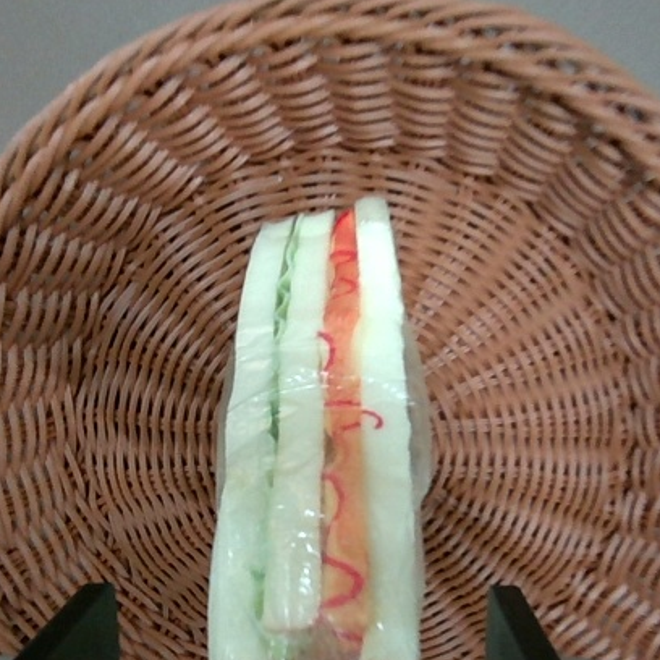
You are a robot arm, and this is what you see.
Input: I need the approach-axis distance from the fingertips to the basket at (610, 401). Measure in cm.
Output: About 8.4 cm
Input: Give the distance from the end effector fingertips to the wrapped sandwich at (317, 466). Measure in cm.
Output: About 3.7 cm
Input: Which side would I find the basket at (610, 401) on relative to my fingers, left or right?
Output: Right
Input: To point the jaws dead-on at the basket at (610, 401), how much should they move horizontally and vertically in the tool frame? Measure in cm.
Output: Right: 11.1 cm and up: 3.6 cm
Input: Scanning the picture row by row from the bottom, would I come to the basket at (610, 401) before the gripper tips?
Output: No
